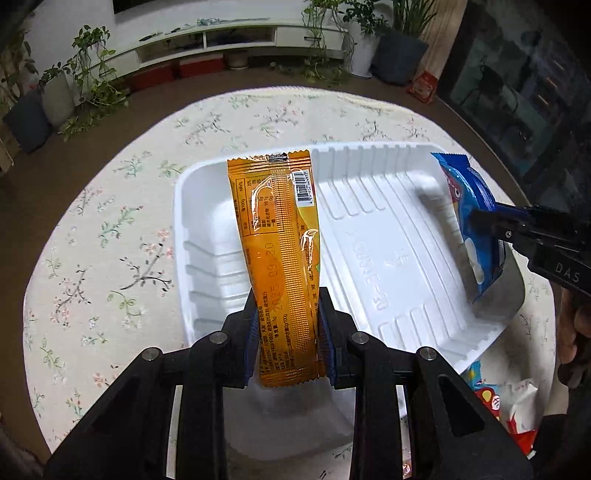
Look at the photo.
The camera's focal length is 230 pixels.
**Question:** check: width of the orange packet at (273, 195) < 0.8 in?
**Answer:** nope

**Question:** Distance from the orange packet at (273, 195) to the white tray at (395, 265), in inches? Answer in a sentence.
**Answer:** It comes to 4.4 in.

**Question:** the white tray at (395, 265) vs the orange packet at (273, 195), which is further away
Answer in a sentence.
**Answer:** The white tray is the more distant one.

